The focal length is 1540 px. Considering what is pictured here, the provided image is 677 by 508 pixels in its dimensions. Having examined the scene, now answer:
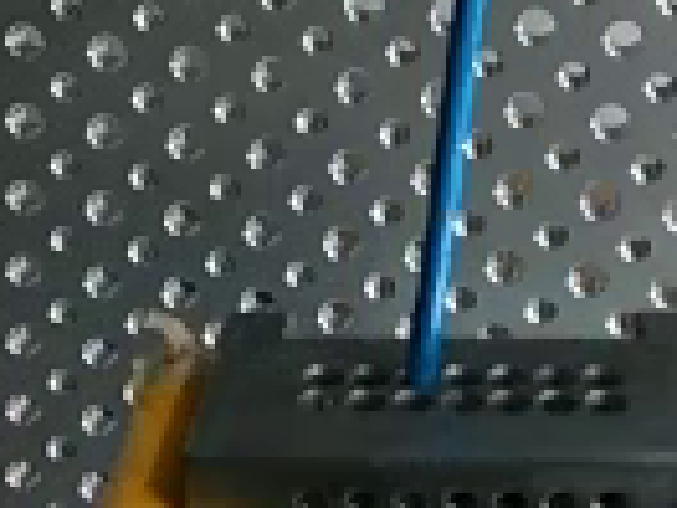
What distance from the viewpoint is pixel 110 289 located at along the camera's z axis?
0.393m

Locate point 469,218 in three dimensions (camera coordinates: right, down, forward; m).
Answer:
(0.032, -0.009, 0.372)

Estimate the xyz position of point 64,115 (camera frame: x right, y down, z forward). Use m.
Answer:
(-0.066, -0.034, 0.377)

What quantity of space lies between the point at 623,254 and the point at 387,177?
6.0 cm

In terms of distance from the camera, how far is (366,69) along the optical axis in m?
0.359

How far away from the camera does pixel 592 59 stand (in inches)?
13.68

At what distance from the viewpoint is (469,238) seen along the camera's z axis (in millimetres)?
370

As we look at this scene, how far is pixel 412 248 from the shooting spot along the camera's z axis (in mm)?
376

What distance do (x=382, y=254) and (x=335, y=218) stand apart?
1.4 cm

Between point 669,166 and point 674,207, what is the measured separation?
0.039 ft

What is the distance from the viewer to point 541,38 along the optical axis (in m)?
0.350

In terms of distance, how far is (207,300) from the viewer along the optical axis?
0.389 metres

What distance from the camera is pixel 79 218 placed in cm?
38.7

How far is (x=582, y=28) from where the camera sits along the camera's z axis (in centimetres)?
34.5

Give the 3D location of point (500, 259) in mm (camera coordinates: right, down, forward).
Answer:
(39, 1, 374)

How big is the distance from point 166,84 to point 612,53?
0.346 ft
